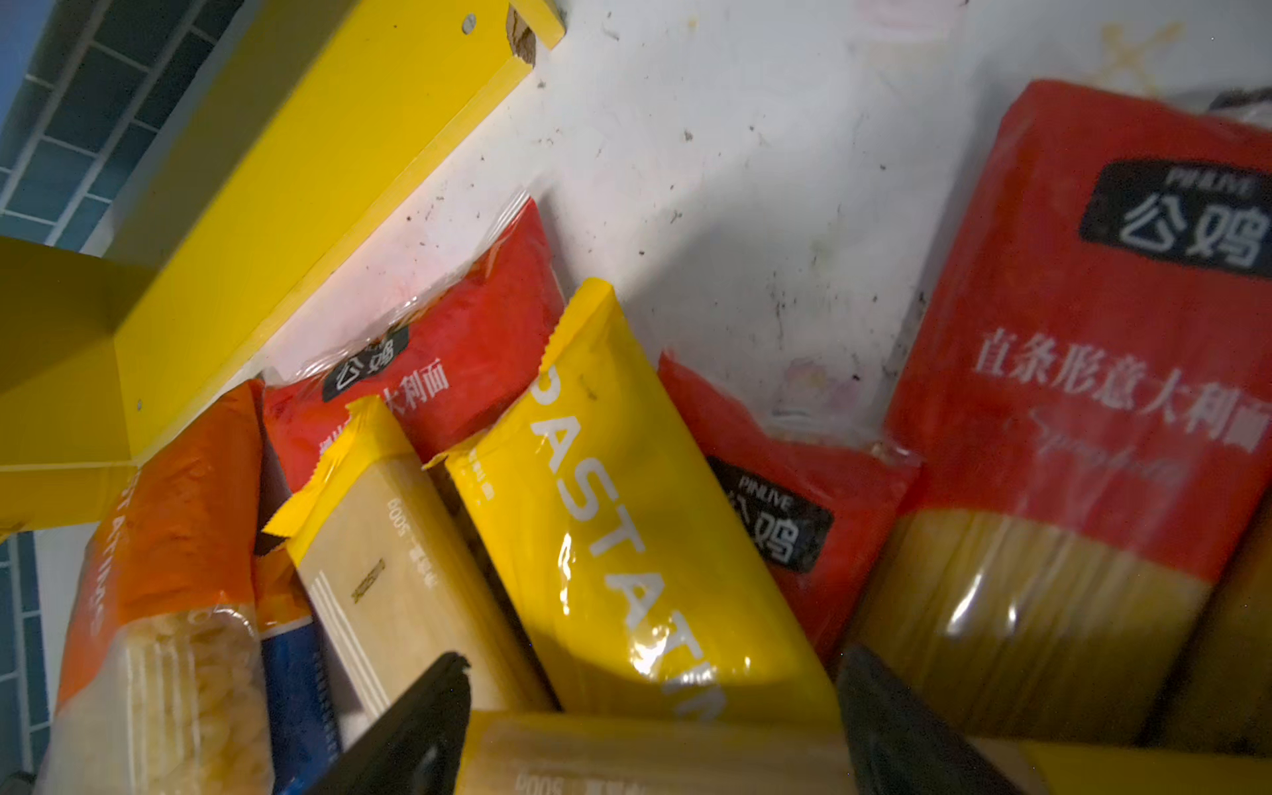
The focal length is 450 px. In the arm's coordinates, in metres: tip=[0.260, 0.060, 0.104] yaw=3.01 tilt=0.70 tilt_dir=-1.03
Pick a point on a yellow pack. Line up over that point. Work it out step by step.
Yellow pack: pixel (646, 757)
Spot straight below the gripper: (691, 622)
Error right in the image ≈ -0.006 m
Error up in the image ≈ -0.026 m
Image right, in the arm's axes = (cos(yaw), sin(yaw)) = (cos(3.01), sin(3.01)) = (-0.991, 0.131)
Image up, in the arm's axes = (-sin(yaw), cos(yaw)) = (-0.131, -0.991)
Move = error right × image right + error up × image up = -0.006 × (-0.991, 0.131) + (-0.026) × (-0.131, -0.991) = (0.009, 0.025) m
New position = tip + move = (0.260, 0.060) + (0.009, 0.025) = (0.269, 0.085) m
Distance to move = √(0.009² + 0.025²) = 0.027 m
Lined up before moving (within 0.02 m)? 0.027 ≥ 0.02, so no
